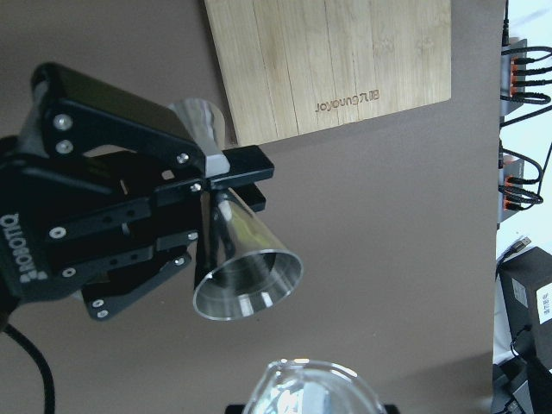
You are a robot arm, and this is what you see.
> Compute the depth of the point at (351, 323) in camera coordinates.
55.8 centimeters
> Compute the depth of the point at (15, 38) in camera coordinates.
35.2 centimeters
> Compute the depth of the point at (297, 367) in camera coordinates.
23.5 centimeters
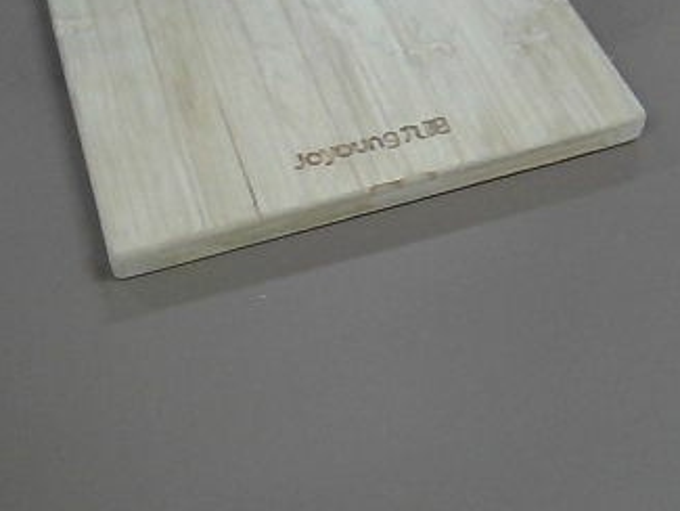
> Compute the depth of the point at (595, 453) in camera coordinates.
35.4 centimeters
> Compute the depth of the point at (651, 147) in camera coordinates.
44.1 centimeters
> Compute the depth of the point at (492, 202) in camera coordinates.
42.4 centimeters
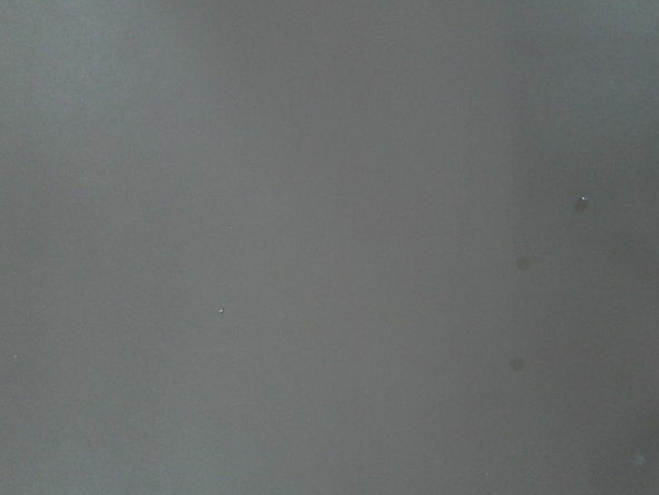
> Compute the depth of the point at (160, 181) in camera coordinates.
41.8 centimeters
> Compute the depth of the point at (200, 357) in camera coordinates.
40.2 centimeters
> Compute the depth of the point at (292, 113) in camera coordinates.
42.1 centimeters
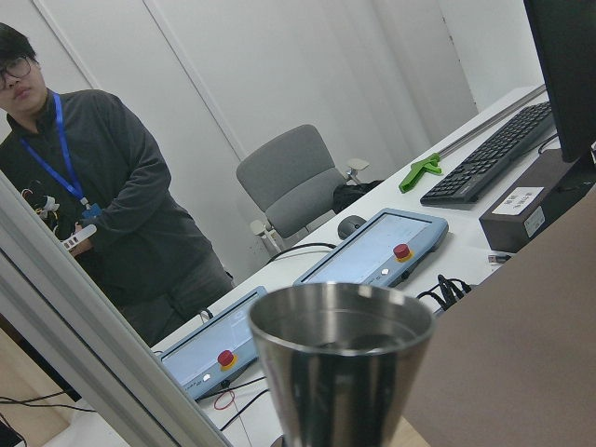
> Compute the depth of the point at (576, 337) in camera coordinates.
41.7 centimeters
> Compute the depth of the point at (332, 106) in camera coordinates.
252.0 centimeters
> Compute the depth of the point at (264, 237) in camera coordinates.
245.5 centimeters
